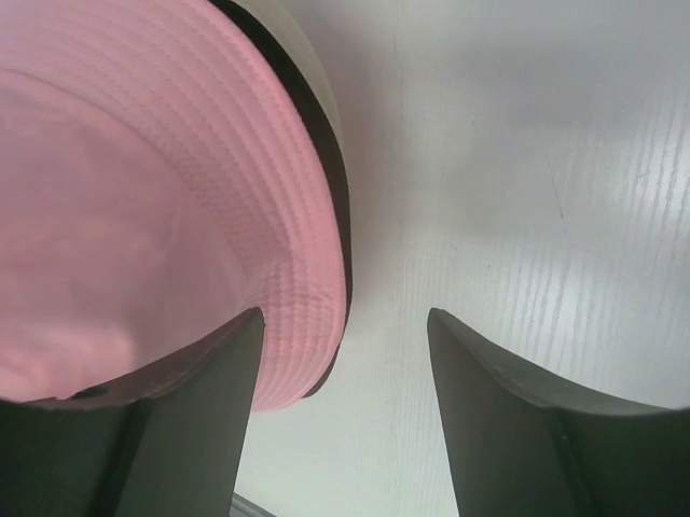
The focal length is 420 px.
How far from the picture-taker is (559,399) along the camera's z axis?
0.070 meters

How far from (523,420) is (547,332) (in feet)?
0.682

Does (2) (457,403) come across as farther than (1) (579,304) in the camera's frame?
No

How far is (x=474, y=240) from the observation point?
25.7 cm

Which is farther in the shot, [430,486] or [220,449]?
[430,486]

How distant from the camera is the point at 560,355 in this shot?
10.08 inches

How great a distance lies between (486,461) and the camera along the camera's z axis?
0.088 m

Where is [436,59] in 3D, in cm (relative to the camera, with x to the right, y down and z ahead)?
(5.0, -11.5, 23.3)

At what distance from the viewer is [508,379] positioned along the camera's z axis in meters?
0.083

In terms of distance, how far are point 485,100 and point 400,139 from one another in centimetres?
5.4

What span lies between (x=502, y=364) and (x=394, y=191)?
19.3 cm

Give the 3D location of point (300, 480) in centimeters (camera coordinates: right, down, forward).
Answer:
(-4.8, 22.8, 44.1)

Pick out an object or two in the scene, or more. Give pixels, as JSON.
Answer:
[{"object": "pink brim", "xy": [283, 205]}]

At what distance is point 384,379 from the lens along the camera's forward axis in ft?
1.093

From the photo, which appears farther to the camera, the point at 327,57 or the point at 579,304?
the point at 327,57

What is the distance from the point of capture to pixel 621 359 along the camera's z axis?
0.239 m

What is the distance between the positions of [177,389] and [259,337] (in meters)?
0.068

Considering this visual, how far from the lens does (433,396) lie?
314 mm
